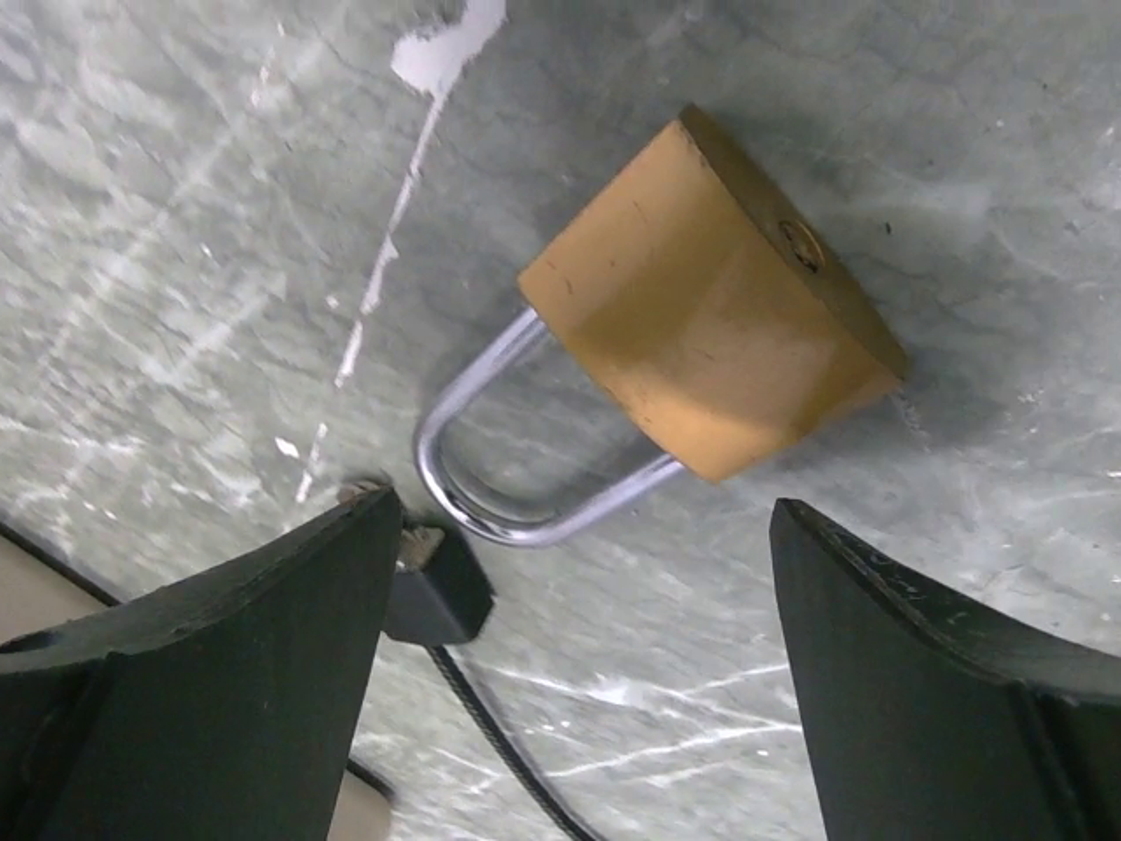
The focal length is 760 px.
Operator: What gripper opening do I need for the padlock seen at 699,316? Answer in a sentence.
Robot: To grasp the padlock seen at 699,316, the gripper must open about 5.4 cm.
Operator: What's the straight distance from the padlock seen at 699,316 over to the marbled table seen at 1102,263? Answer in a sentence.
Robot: The real-world distance between the padlock seen at 699,316 and the marbled table seen at 1102,263 is approximately 6.2 cm.
